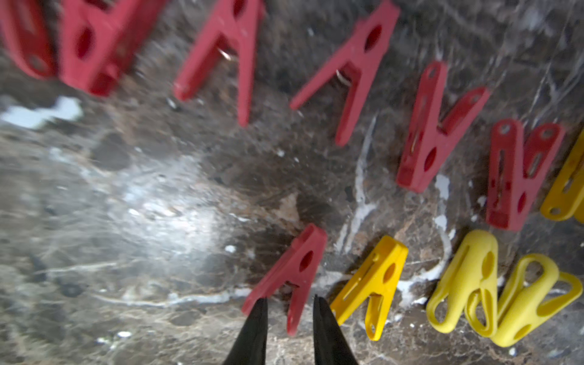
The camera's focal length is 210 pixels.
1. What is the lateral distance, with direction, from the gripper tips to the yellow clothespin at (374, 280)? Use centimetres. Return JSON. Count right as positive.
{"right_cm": 4}
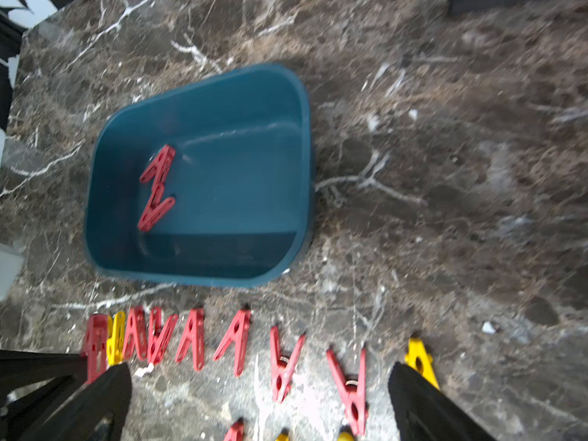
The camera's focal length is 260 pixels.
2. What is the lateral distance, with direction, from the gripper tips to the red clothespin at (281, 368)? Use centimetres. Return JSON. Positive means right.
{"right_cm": 2}
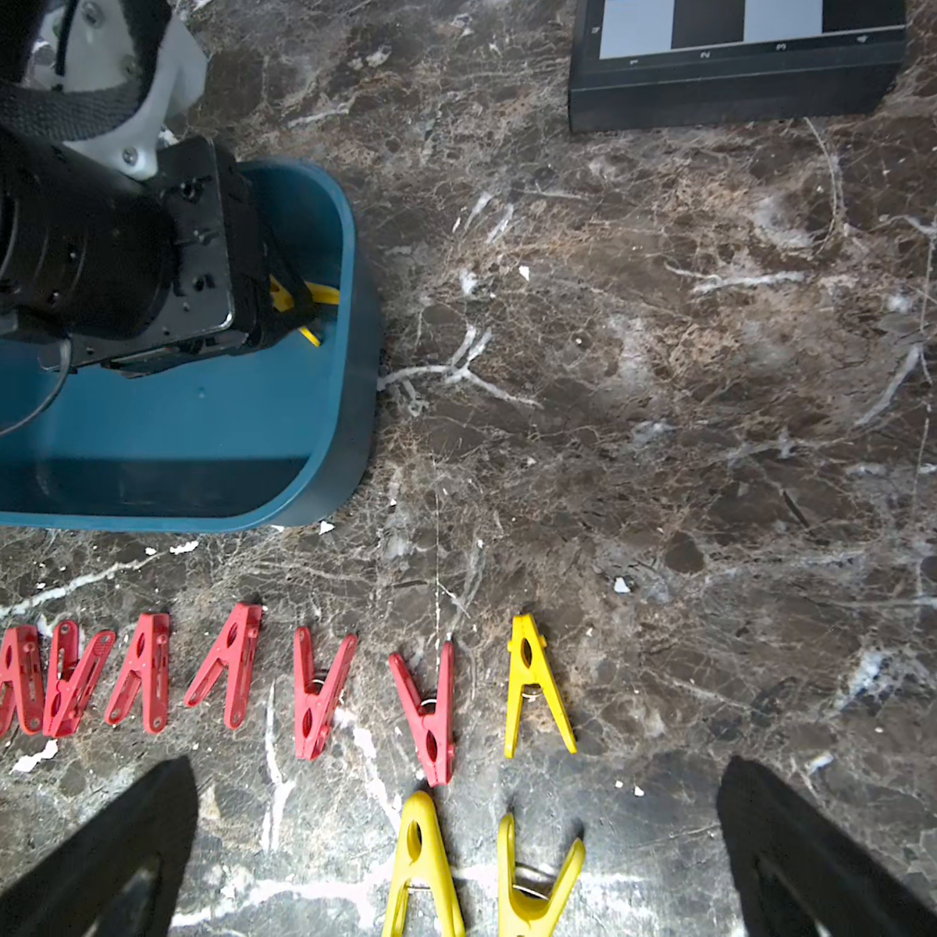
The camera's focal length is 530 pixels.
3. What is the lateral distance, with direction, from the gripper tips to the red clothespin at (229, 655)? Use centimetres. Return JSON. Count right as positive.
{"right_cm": -11}
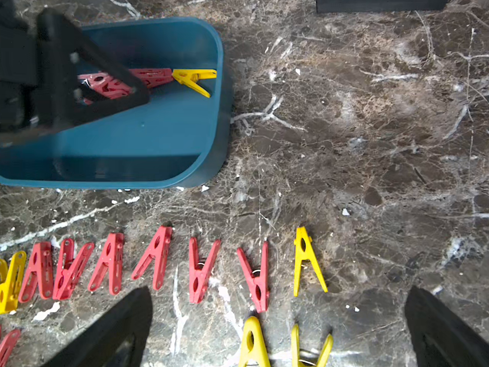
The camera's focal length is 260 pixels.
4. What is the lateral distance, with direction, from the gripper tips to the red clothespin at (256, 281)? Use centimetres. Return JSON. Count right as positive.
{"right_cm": -2}
